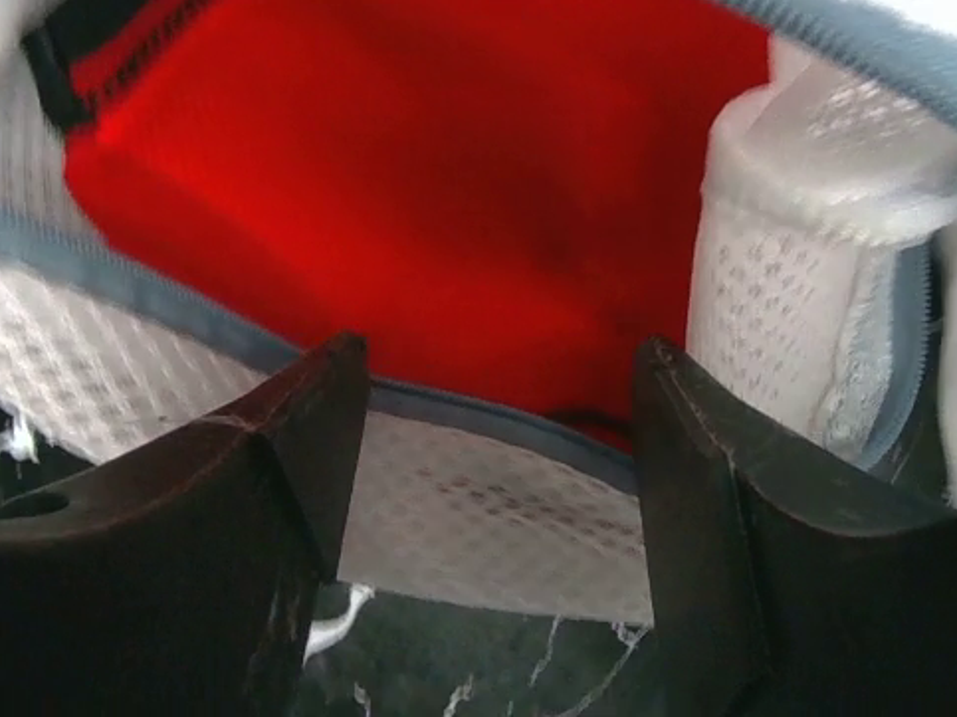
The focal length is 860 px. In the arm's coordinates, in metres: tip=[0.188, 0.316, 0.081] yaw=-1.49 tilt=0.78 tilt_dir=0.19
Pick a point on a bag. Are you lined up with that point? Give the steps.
Bag: pixel (288, 191)
Going straight down, the gripper lands at: (511, 325)
Offset right in the image: about -0.044 m
Offset up in the image: about 0.028 m
Image right, in the arm's axes = (cos(yaw), sin(yaw)) = (cos(-1.49), sin(-1.49)) = (0.081, -0.997)
Image up, in the arm's axes = (-sin(yaw), cos(yaw)) = (0.997, 0.081)
Move = offset right * image right + offset up * image up = -0.044 * (0.081, -0.997) + 0.028 * (0.997, 0.081) = (0.024, 0.046) m
New position = tip + move = (0.188, 0.316) + (0.024, 0.046) = (0.212, 0.362) m
Length of the move = sqrt(0.024^2 + 0.046^2) = 0.052 m
Lined up (within 0.02 m)? 0.052 >= 0.02, so no
